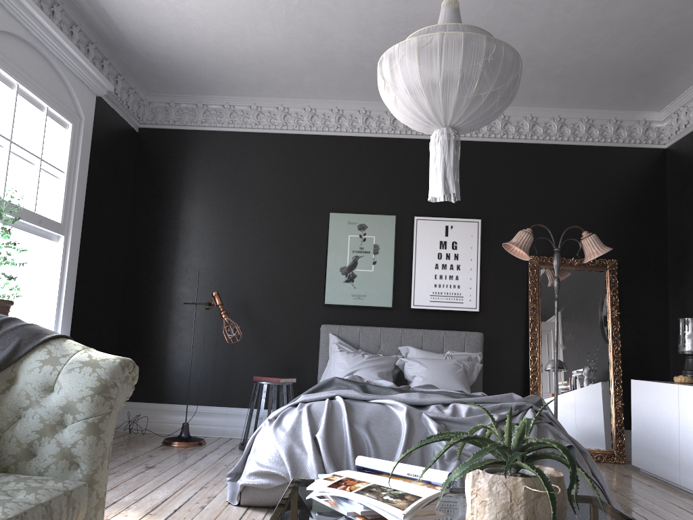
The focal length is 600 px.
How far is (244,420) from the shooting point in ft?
21.8

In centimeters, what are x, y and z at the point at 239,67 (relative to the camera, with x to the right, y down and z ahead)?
(-112, -215, 630)

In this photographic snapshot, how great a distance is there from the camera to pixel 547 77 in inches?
243

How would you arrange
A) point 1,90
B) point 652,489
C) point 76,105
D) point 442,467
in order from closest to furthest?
point 442,467, point 1,90, point 652,489, point 76,105

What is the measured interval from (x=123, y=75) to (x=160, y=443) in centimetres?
389

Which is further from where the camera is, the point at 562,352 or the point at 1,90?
the point at 562,352

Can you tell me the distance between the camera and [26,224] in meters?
4.82

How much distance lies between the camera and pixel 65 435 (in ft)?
8.67

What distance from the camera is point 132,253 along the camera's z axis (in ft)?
22.8

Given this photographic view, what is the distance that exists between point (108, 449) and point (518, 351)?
4969 millimetres

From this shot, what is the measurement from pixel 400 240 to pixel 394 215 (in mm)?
295

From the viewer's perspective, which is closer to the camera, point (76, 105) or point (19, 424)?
point (19, 424)

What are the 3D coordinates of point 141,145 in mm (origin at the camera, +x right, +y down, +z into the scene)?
(-2429, -1504, 7120)

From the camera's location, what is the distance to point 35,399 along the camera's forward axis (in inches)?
105

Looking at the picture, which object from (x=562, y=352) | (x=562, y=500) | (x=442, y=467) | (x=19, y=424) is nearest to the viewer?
(x=562, y=500)

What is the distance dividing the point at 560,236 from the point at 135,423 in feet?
17.1

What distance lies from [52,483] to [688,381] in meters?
5.35

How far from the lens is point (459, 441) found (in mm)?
1480

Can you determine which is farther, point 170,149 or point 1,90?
point 170,149

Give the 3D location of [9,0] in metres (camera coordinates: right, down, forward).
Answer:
(-2.38, -1.92, 4.24)

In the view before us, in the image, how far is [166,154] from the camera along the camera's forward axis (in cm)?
710

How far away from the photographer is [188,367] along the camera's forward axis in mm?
6765

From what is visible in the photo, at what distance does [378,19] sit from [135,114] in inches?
126
